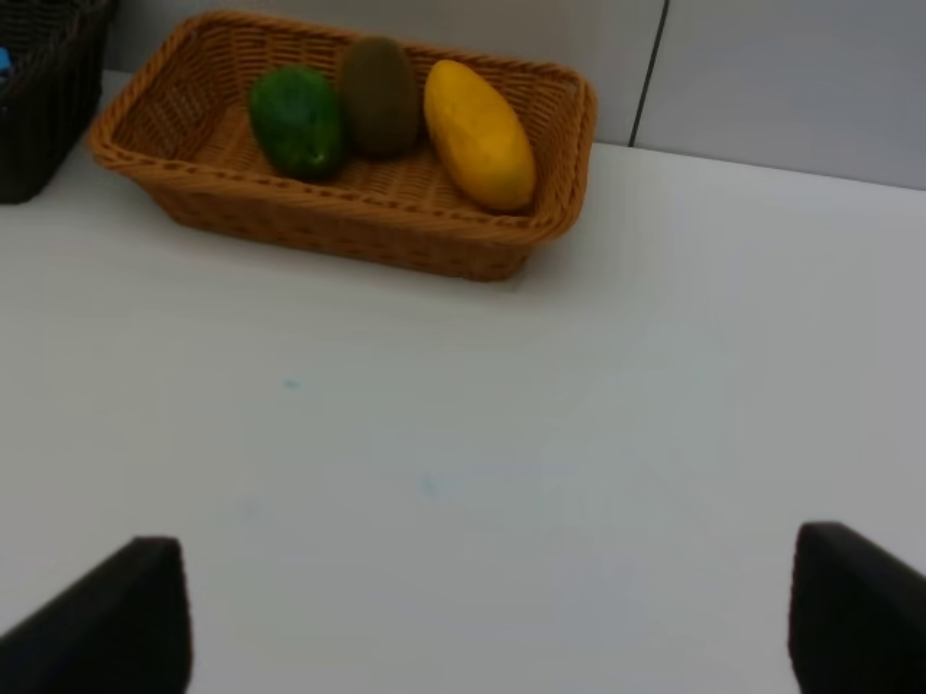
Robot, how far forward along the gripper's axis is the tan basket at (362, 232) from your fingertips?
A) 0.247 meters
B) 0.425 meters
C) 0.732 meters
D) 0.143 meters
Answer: B) 0.425 meters
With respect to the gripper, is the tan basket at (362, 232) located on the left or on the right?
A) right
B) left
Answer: B) left
